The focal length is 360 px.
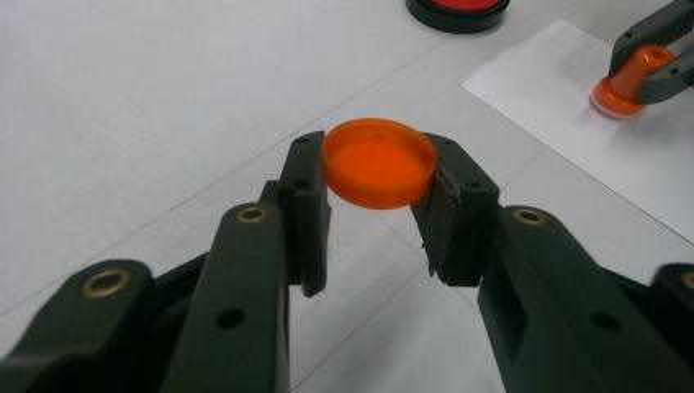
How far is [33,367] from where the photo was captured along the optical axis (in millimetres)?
46

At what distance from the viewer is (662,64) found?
0.563 feet

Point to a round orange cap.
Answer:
(378, 164)

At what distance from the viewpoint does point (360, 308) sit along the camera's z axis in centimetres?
13.9

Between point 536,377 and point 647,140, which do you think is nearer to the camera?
point 536,377

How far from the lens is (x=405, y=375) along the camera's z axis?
0.414ft

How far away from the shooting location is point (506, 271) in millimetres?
74

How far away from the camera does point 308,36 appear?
0.226 metres

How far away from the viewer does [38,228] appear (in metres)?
0.151

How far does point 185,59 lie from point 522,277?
21.7cm

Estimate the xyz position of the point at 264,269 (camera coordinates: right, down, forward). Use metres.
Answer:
(-0.015, 0.013, 0.063)

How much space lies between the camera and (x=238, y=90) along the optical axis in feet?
0.653

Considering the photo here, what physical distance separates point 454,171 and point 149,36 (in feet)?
0.726

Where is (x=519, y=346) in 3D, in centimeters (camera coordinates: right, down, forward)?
(3.4, 2.9, 6.9)

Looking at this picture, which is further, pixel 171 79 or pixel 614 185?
pixel 171 79

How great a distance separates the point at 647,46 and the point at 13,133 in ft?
1.059

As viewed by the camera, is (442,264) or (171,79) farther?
(171,79)

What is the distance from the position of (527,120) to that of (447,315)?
4.73 inches
